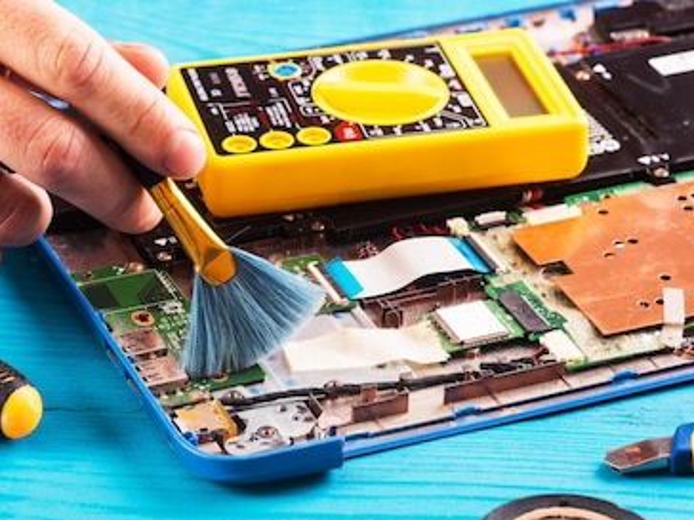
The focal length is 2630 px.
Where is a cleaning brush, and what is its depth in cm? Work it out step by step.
Pixel: (229, 290)
Edge pixels: (126, 155), (269, 353)
Apparent size = √((269 - 126)² + (353 - 155)²) = 244 px
Physical size ≈ 7.7 cm
Depth = focal length · physical size / apparent size = 2630 · 7.7 / 244 = 83.0 cm
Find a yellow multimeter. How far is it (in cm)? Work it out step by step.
Pixel: (382, 120)
Edge pixels: (203, 132), (580, 109)
Apparent size = √((580 - 203)² + (132 - 109)²) = 378 px
Physical size ≈ 12.9 cm
Depth = focal length · physical size / apparent size = 2630 · 12.9 / 378 = 89.8 cm
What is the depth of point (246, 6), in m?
1.057
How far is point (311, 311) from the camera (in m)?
0.833
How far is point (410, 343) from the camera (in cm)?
83.1
